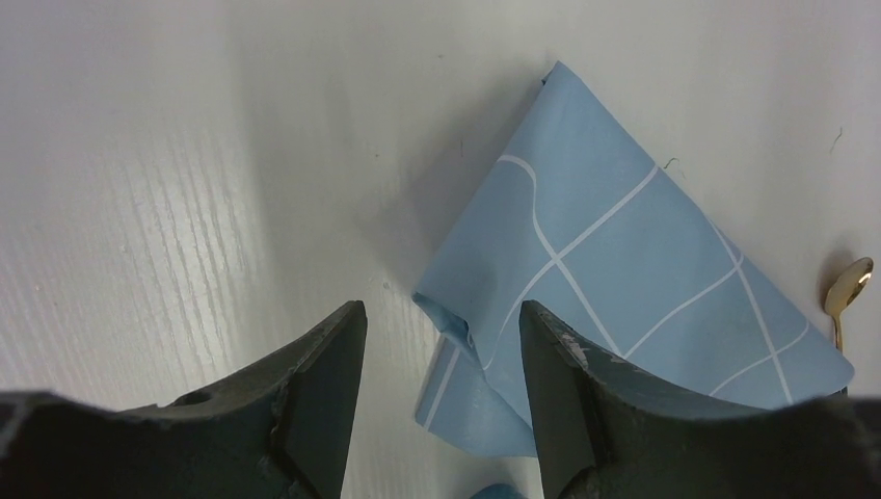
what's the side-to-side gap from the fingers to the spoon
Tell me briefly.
It comes to 28 centimetres to the right.
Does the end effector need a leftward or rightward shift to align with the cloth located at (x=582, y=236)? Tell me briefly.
Pretty sure it's right.
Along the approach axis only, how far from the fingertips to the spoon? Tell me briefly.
The spoon is 9 centimetres ahead.
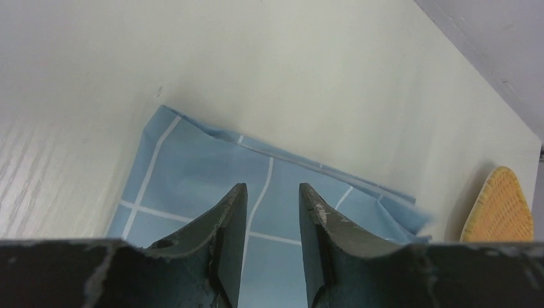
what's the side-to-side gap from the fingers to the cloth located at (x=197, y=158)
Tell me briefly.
It comes to 5 centimetres to the left.
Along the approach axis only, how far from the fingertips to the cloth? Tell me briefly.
The cloth is 4 centimetres ahead.
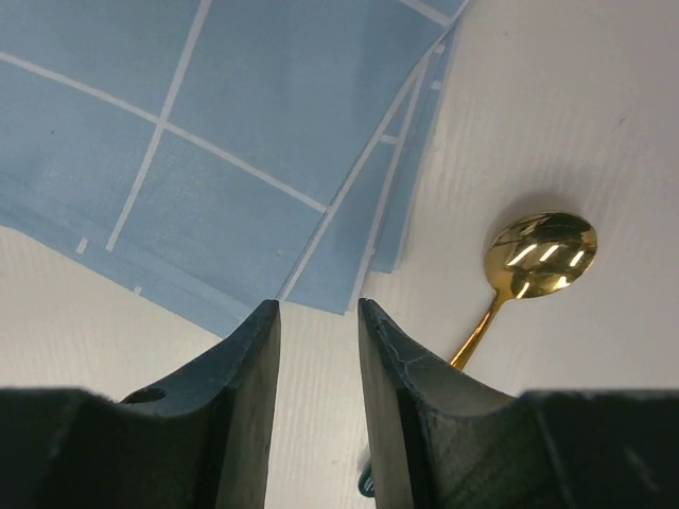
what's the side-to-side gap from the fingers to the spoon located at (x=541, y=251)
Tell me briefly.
It comes to 9 centimetres to the right.
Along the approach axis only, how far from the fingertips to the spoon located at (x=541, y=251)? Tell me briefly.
The spoon located at (x=541, y=251) is 3 centimetres ahead.
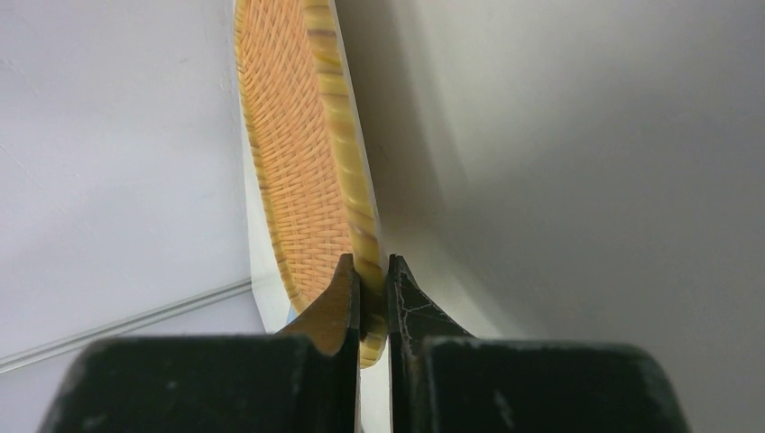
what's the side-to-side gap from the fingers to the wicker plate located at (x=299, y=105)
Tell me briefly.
It comes to 4 centimetres to the left.
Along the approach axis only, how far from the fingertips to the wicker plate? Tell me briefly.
The wicker plate is 8 centimetres ahead.
